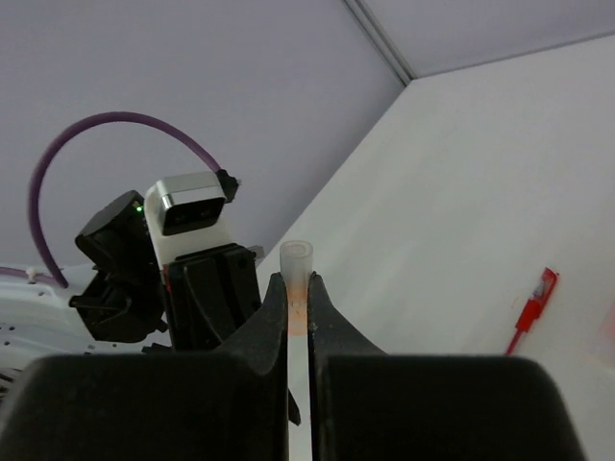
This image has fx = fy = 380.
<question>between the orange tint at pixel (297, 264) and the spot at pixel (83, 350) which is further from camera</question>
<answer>The spot at pixel (83, 350)</answer>
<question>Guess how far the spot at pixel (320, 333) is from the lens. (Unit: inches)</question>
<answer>3.5 inches</answer>
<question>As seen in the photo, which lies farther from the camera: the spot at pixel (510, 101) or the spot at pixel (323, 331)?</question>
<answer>The spot at pixel (510, 101)</answer>
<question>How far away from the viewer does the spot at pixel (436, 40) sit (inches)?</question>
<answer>29.4 inches</answer>
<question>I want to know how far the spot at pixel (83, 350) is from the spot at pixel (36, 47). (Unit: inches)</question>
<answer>20.3 inches</answer>
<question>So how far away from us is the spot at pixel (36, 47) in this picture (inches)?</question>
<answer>24.5 inches</answer>
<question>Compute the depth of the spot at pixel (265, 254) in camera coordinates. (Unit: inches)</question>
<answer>34.2 inches</answer>
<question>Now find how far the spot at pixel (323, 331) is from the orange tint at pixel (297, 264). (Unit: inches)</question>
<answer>1.8 inches</answer>
